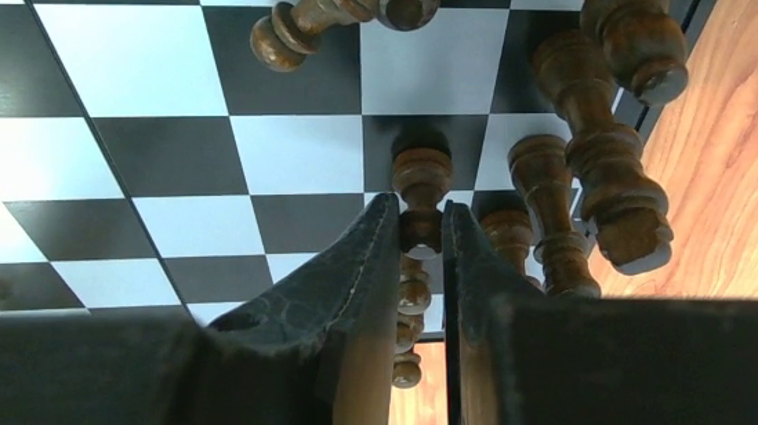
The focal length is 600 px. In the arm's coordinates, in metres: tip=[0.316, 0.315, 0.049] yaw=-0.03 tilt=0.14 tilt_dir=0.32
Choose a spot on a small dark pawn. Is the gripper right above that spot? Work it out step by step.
Small dark pawn: at (421, 180)
Where the gripper would land: (416, 180)
Offset right in the picture ≈ 0.001 m
Offset up in the picture ≈ 0.002 m
Picture right, in the arm's axes = (cos(yaw), sin(yaw)) = (cos(-0.03), sin(-0.03)) = (1.000, -0.030)
Picture up, in the arm's axes = (-sin(yaw), cos(yaw)) = (0.030, 1.000)
Move = offset right · picture right + offset up · picture up = 0.001 · (1.000, -0.030) + 0.002 · (0.030, 1.000) = (0.001, 0.002) m
Target = tip + move = (0.316, 0.315) + (0.001, 0.002) = (0.317, 0.317) m
Length of the move = √(0.001² + 0.002²) = 0.002 m
Lined up (within 0.02 m)? 0.002 < 0.02, so yes
